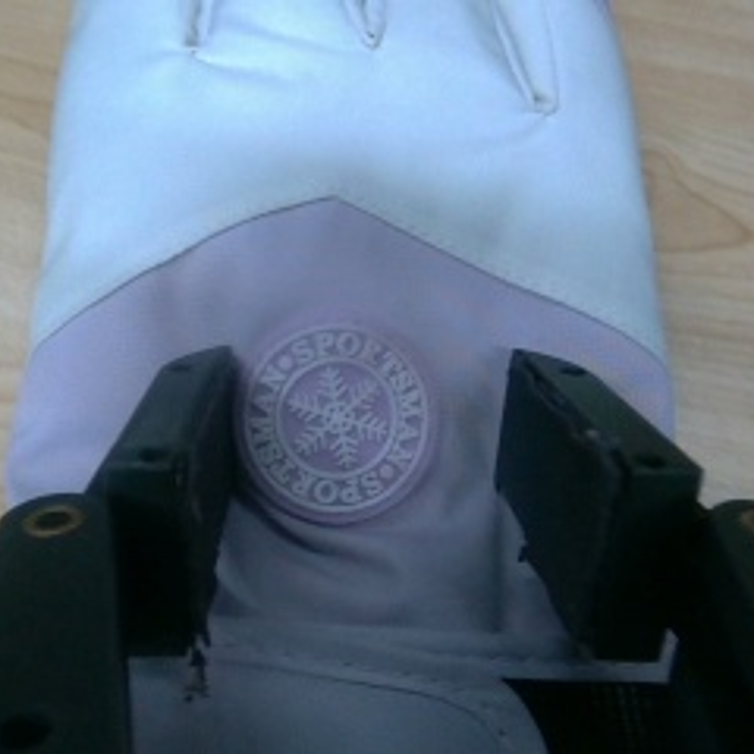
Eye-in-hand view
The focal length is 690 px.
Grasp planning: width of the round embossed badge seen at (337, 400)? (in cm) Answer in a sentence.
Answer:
From the image, the width of the round embossed badge seen at (337, 400) is estimated at 2.5 centimeters.
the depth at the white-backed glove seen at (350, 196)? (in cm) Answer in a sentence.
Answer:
The distance between the lens and the white-backed glove seen at (350, 196) is 10.5 centimeters.
